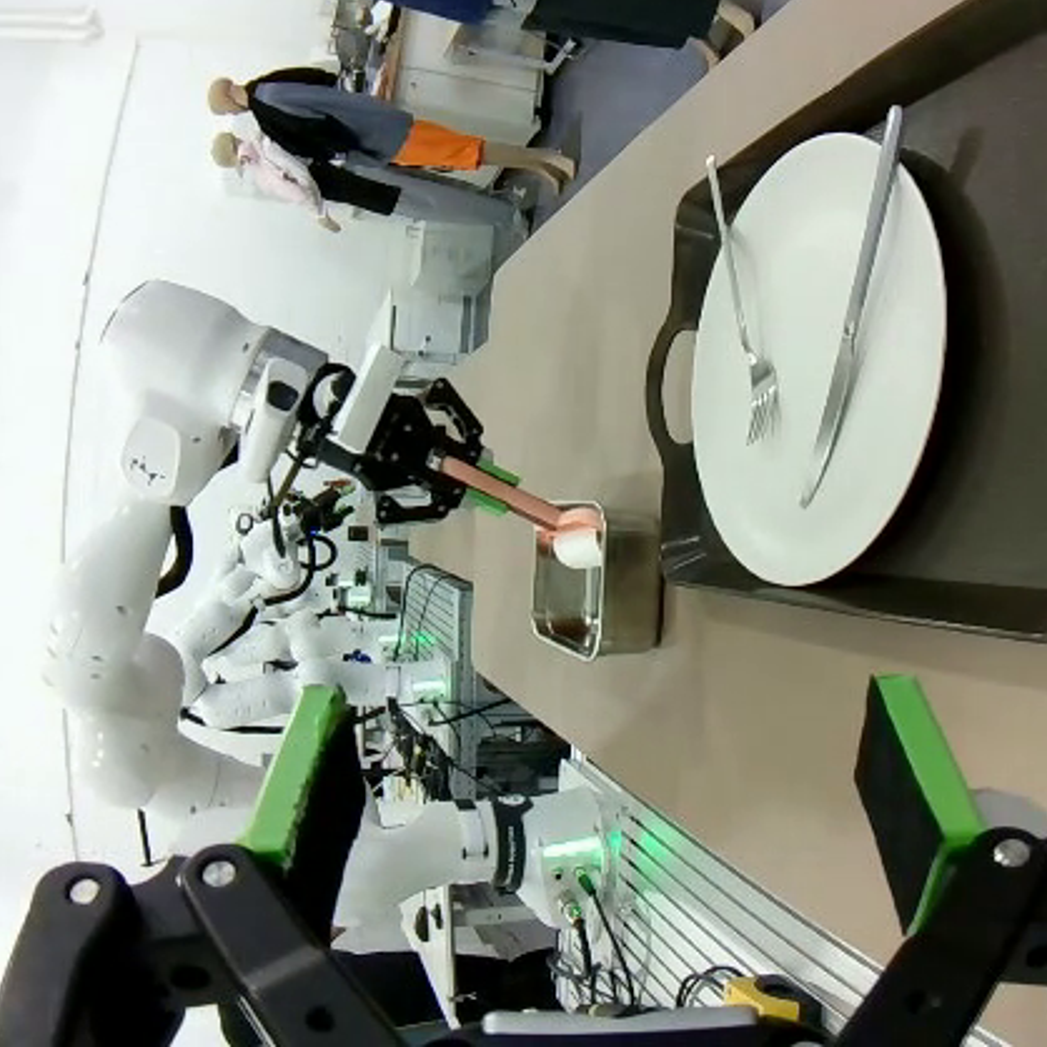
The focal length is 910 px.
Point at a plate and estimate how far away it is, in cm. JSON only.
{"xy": [802, 221], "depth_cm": 52.7}
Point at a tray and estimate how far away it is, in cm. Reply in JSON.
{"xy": [995, 544], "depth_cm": 38.6}
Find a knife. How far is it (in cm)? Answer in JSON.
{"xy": [840, 384], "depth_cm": 47.9}
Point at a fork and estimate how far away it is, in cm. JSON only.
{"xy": [762, 376], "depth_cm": 56.1}
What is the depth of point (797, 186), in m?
0.526
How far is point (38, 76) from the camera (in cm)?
460.4
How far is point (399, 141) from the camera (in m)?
3.672
